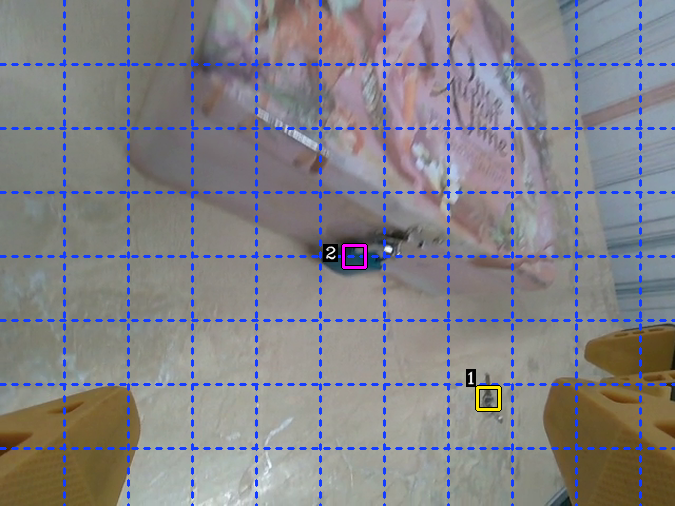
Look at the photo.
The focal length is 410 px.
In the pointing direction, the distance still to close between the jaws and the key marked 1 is 7.3 inches.
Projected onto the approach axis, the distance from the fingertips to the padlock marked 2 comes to 4.8 inches.
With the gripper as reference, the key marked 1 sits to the right.
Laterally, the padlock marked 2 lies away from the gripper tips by 0.4 inches right.
